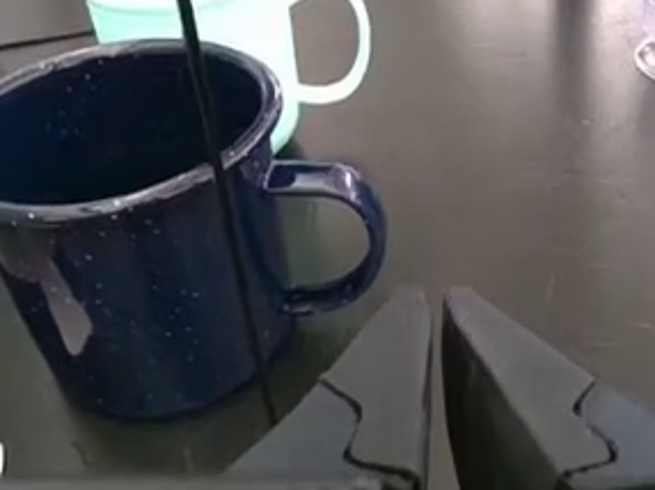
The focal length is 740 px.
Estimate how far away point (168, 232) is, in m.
0.196
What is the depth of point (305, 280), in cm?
29.1
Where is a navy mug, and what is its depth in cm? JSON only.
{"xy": [124, 214], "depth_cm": 18.7}
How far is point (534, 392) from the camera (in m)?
0.072
